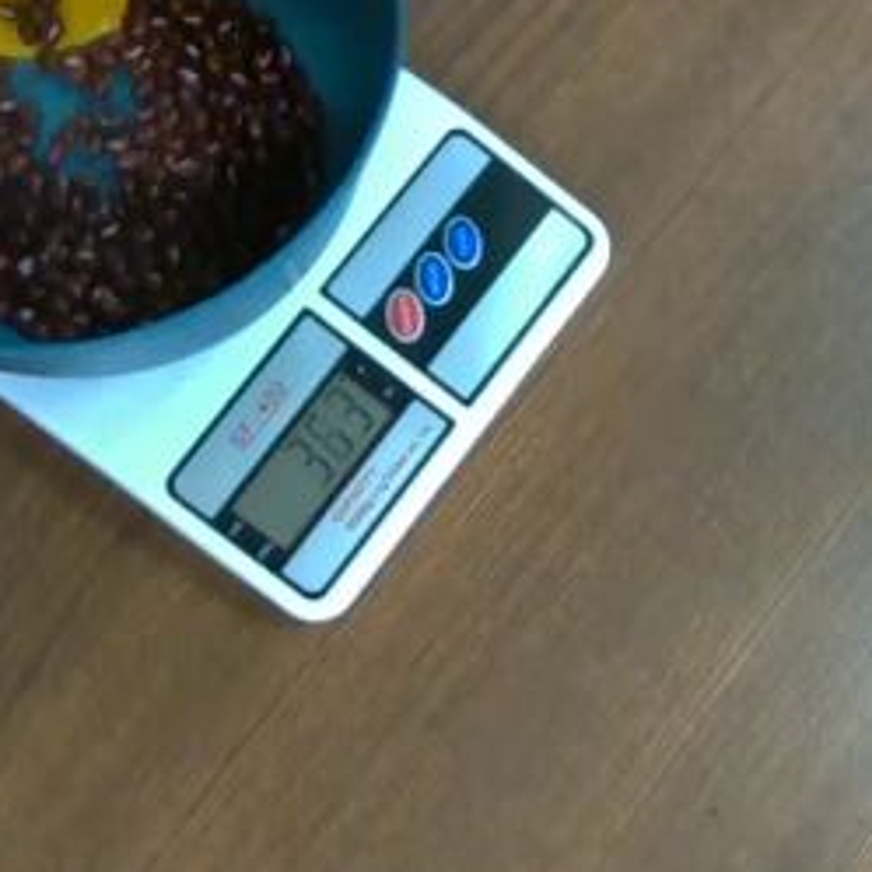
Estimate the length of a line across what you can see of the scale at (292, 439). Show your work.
Real size ≈ 15.2 cm
Opposite edges: (145, 503), (450, 102)
Apparent size = √((450 − 145)² + (503 − 102)²) = 504 px
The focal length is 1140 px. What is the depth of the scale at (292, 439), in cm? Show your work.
Distance from the camera = focal length × real size / apparent size = 1140 × 15.2 / 504 = 34.4 cm
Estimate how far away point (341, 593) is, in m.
0.328
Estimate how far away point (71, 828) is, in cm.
32.8
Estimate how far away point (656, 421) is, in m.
0.356
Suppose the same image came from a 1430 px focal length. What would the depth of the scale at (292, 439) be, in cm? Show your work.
Distance from the camera = focal length × real size / apparent size = 1430 × 15.2 / 504 = 43.1 cm
